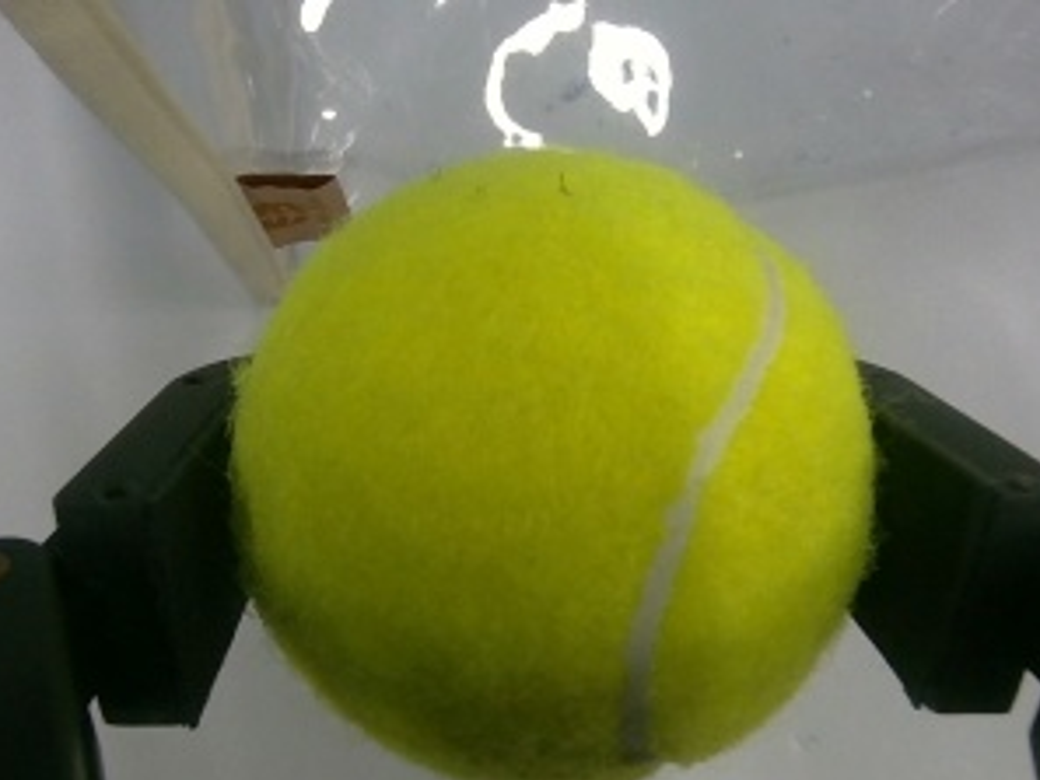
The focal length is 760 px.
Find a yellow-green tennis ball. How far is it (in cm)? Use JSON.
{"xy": [555, 445], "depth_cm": 6.2}
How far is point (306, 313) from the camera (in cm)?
7.5
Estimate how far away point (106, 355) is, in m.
0.19
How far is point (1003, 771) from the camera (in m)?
0.18
